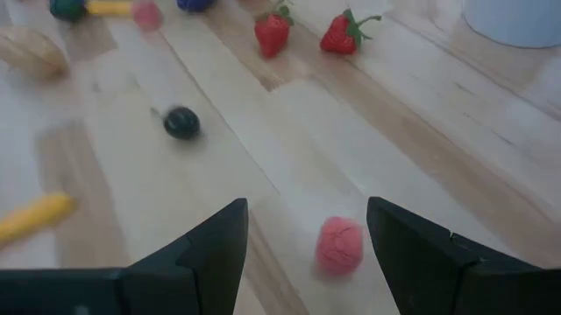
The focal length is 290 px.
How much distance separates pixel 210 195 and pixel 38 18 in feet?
1.071

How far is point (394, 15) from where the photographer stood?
292mm

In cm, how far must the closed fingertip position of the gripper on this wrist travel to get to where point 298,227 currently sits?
6.9

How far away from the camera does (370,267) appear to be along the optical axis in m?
0.159

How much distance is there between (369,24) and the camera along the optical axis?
0.934ft

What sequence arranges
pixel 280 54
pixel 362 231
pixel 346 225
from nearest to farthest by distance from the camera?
pixel 346 225 < pixel 362 231 < pixel 280 54

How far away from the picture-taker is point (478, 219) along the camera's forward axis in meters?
0.171

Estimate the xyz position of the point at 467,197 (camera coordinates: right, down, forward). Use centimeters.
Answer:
(11.8, 2.4, 17.9)

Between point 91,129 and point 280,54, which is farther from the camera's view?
point 280,54

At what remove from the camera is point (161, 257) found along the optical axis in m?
0.062

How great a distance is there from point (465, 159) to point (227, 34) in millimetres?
240

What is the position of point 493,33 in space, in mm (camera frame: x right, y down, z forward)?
(194, -115, 258)

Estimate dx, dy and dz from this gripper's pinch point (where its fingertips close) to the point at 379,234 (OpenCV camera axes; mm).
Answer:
(22, 6, -14)

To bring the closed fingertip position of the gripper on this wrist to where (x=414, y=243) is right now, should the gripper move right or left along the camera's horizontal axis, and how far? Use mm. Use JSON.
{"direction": "right", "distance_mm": 25}

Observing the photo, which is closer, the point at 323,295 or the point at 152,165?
the point at 323,295

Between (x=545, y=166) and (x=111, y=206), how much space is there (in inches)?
11.38

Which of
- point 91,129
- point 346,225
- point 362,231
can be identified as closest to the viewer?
point 346,225

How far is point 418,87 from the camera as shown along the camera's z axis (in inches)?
9.20

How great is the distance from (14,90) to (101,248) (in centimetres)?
19.7

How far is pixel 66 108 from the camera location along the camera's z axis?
9.54 inches

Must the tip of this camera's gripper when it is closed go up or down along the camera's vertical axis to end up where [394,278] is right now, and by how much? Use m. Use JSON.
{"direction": "down", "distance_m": 0.018}

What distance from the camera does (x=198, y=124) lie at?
20.7 cm

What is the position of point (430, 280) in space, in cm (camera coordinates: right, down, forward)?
(3.6, 2.9, 6.9)

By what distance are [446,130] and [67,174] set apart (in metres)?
0.278

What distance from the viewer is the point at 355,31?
24.1 centimetres

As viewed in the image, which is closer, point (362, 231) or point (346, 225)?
point (346, 225)

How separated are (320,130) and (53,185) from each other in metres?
0.195
